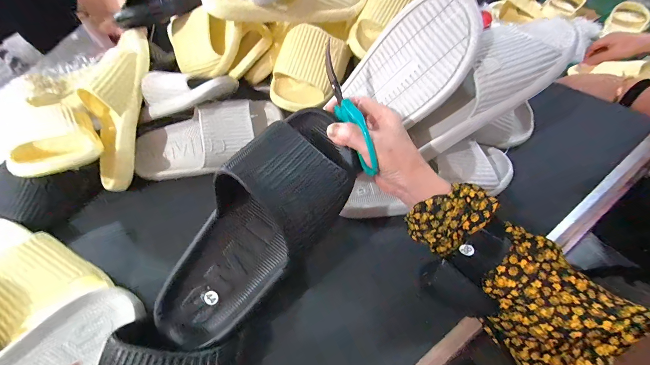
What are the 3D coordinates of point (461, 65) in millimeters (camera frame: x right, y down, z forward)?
(149, -127, 298)

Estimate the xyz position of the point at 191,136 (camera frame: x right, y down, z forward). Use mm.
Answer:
(-230, -79, 472)

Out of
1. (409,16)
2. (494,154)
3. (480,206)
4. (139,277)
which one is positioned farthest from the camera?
(494,154)

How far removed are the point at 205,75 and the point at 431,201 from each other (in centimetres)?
39.0

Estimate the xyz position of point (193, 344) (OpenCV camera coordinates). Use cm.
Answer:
(-12.5, 15.4, 26.0)

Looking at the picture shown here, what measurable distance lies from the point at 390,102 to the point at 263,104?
0.757 feet

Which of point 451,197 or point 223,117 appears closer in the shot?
point 451,197

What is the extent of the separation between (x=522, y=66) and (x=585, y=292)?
0.768 feet

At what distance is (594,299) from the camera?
0.782 feet

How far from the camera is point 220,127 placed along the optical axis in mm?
429

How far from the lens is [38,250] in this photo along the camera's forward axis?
0.313 m

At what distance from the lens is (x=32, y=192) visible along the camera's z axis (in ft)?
1.391

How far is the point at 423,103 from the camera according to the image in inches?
12.63

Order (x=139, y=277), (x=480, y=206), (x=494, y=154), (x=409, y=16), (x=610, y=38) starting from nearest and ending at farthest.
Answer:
(x=480, y=206)
(x=409, y=16)
(x=139, y=277)
(x=494, y=154)
(x=610, y=38)

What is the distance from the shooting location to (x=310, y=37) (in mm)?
425

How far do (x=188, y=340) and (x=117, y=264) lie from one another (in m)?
0.184

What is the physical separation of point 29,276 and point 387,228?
411 mm

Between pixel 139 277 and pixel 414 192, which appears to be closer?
pixel 414 192

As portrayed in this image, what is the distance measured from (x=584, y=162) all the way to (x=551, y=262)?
432 mm

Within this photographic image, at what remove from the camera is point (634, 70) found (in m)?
0.632

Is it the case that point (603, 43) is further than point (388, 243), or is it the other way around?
point (603, 43)

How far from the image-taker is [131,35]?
42.9cm

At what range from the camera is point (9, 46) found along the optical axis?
2.474 feet
